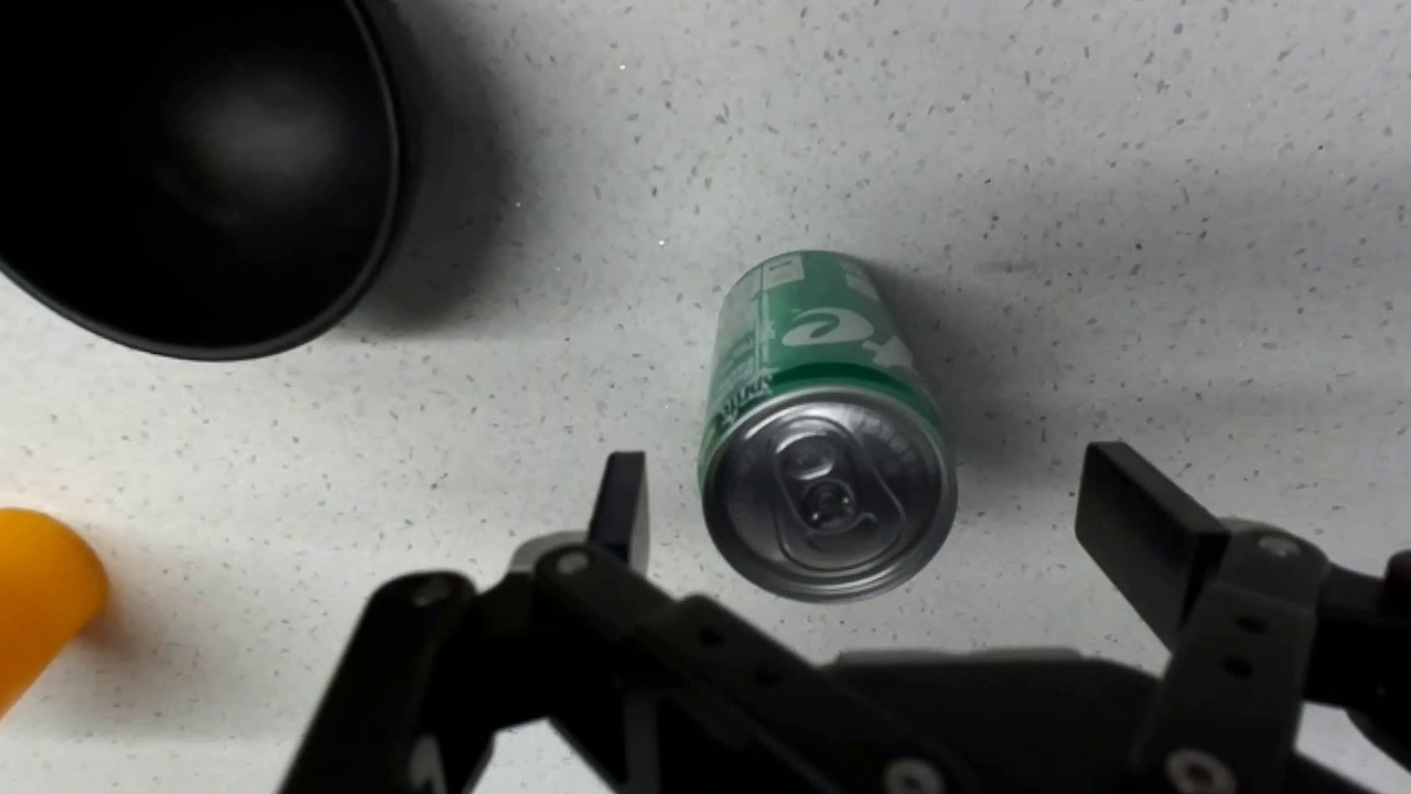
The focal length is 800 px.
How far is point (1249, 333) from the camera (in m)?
0.258
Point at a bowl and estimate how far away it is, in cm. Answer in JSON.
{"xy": [203, 136], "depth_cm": 23.8}
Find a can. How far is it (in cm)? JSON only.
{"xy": [825, 450], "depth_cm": 16.5}
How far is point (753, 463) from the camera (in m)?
0.168
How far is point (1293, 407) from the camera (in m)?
0.268
